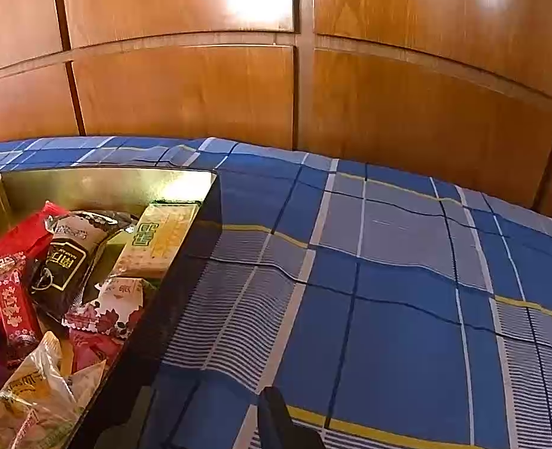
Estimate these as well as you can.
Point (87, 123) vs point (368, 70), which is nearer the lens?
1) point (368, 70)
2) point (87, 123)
1
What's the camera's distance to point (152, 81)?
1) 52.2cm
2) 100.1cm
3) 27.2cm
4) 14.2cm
1
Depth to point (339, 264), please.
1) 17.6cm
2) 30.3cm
2
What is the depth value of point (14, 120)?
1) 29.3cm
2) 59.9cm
2
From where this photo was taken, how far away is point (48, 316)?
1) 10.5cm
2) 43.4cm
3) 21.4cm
3
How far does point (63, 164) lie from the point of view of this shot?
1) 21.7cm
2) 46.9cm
2
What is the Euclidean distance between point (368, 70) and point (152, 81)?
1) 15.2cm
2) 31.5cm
2
